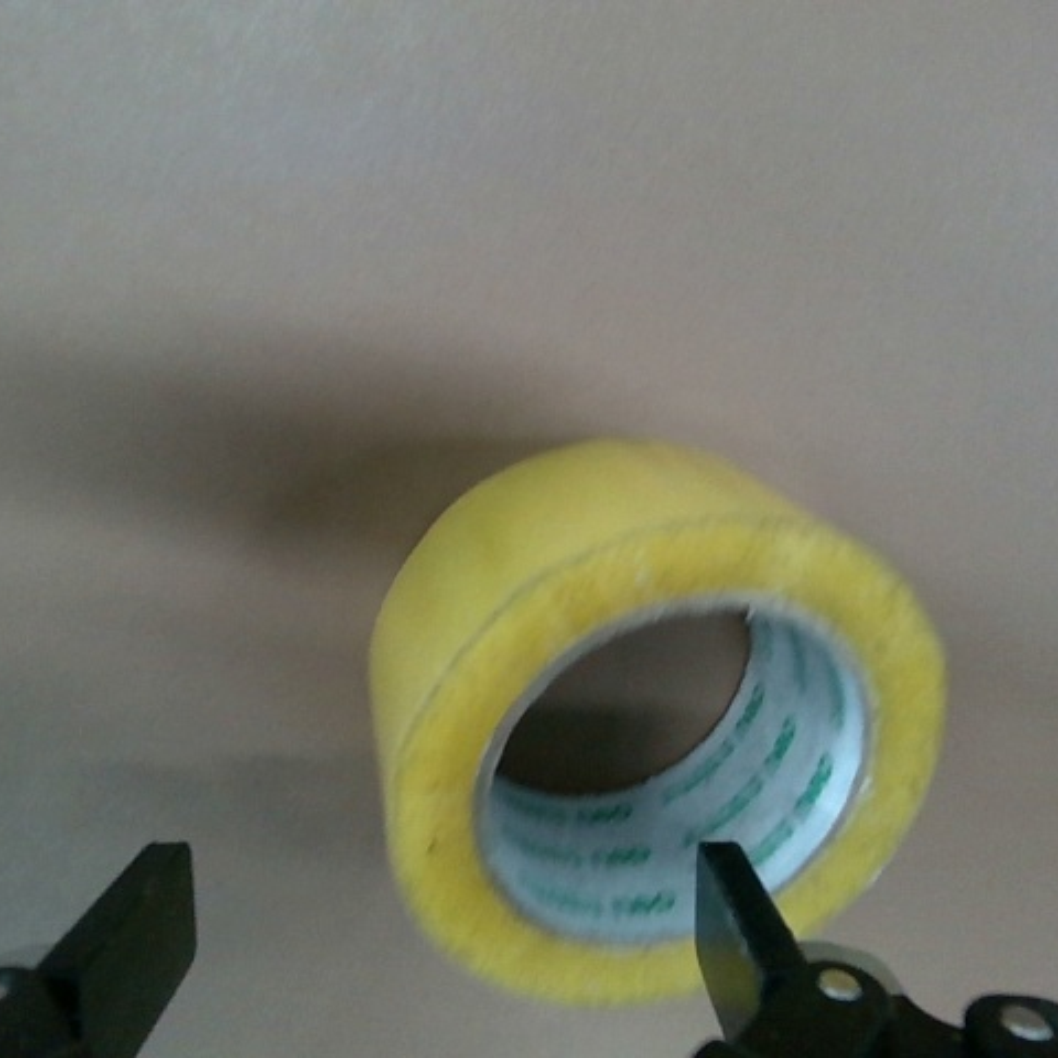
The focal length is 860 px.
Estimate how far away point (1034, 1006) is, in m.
0.096
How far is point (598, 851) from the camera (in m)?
0.193
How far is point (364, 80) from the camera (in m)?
0.145
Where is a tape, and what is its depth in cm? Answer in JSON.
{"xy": [560, 893], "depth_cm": 17.5}
